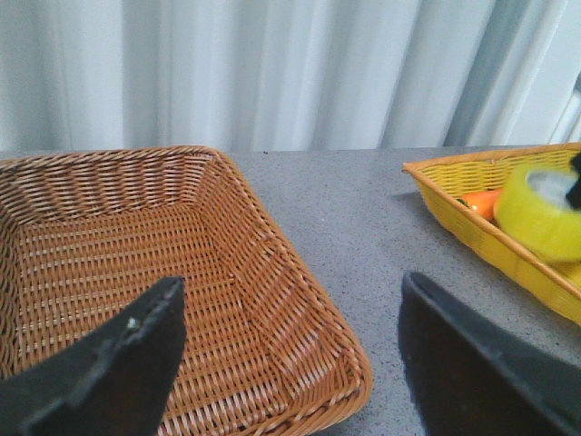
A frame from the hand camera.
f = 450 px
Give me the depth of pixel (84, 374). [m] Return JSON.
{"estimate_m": 0.066}
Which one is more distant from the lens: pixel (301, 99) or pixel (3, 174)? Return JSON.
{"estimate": "pixel (301, 99)"}
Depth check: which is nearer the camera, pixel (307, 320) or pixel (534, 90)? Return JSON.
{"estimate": "pixel (307, 320)"}
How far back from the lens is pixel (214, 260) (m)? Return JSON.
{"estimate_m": 0.419}
